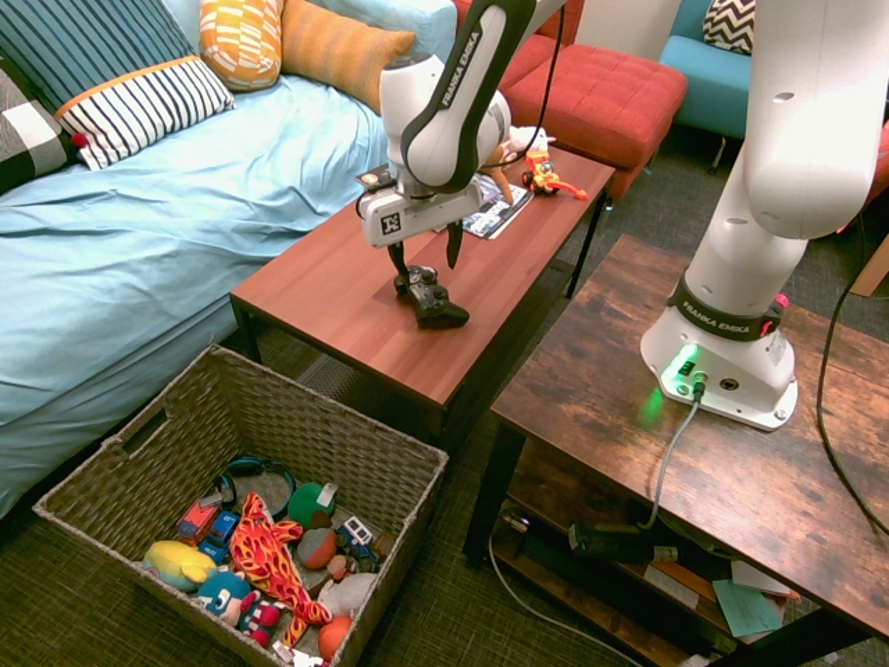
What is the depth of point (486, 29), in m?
0.550
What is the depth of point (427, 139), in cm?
63.0
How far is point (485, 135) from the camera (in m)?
0.661
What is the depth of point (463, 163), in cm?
63.5
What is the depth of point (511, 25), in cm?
54.0
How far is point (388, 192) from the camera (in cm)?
80.3
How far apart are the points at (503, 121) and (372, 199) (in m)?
0.217
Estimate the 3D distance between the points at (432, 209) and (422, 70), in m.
0.210
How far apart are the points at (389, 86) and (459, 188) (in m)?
0.167
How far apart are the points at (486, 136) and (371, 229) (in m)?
0.232
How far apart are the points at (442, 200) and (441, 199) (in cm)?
0.4
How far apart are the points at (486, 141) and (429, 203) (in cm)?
19.0
